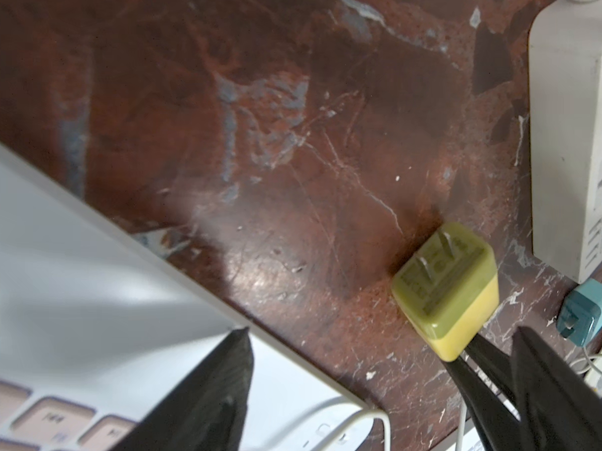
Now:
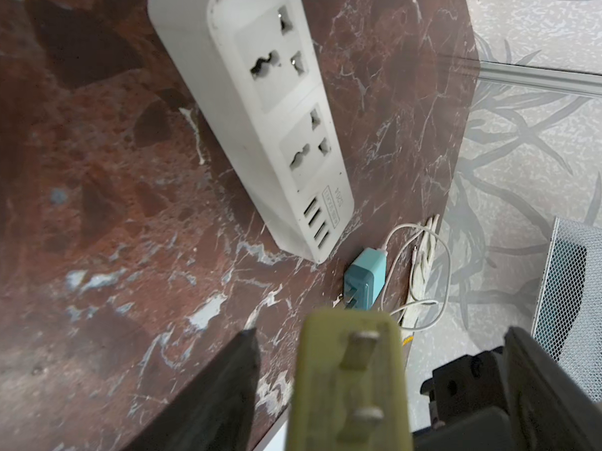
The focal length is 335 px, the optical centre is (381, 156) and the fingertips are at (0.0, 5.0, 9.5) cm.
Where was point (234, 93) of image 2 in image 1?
[592, 111]
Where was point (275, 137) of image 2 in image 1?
[601, 155]
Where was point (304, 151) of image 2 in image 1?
out of view
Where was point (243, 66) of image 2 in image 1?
out of view
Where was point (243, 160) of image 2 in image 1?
[551, 169]
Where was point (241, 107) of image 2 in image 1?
[592, 124]
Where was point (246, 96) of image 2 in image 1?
[599, 114]
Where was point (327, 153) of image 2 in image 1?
out of view
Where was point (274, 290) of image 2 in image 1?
[517, 291]
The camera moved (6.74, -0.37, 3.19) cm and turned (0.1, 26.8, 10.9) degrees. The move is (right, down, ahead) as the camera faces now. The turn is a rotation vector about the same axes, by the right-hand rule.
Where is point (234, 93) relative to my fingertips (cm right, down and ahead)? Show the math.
Same point in image 1: (592, 111)
Lens distortion: small
With the camera's turn undone = (592, 111) rotated by (-0.1, -26.8, -10.9) degrees = (404, 98)
Disparity in x = 404 - 234 = 170 px
Pixels from centre = 404 - 381 = 23 px
Depth = (focal length × move right - pixels from centre × move ahead) / disparity = (335 × 6.74 - 23 × 3.19) / 170 = (2257.9 - 73.37) / 170 = 2184.53 / 170 = 12.9 cm
Right of the camera = (x - centre x) × depth / focal length = (234 - 381) × 12.9 / 335 = -5.7 cm
Down from the camera = (y - centre y) × depth / focal length = (93 - 156) × 12.9 / 335 = -2.4 cm
Offset = (right, down, depth) - fingertips = (-5.7, -2.4, 12.9) - (0.0, 5.0, 9.5) = (-5.7, -7.4, 3.4) cm
Is that point where the fingertips would close? no
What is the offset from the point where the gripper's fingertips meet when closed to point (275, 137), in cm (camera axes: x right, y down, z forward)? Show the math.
Same point in image 1: (601, 155)
Lens distortion: small
With the camera's turn undone = (601, 155) rotated by (-0.1, -26.8, -10.9) degrees = (417, 134)
Disparity in x = 417 - 275 = 142 px
Pixels from centre = 417 - 381 = 36 px
Depth = (focal length × move right - pixels from centre × move ahead) / disparity = (335 × 6.74 - 36 × 3.19) / 142 = (2257.9 - 114.84) / 142 = 2143.06 / 142 = 15.1 cm
Right of the camera = (x - centre x) × depth / focal length = (275 - 381) × 15.1 / 335 = -4.8 cm
Down from the camera = (y - centre y) × depth / focal length = (137 - 156) × 15.1 / 335 = -0.9 cm
Offset = (right, down, depth) - fingertips = (-4.8, -0.9, 15.1) - (0.0, 5.0, 9.5) = (-4.8, -5.9, 5.6) cm
Is that point where the fingertips would close? no
